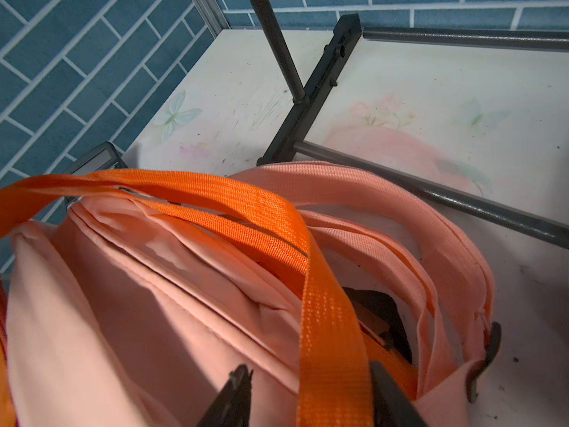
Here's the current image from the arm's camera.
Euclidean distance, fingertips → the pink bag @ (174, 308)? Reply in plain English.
It's 3.1 inches.
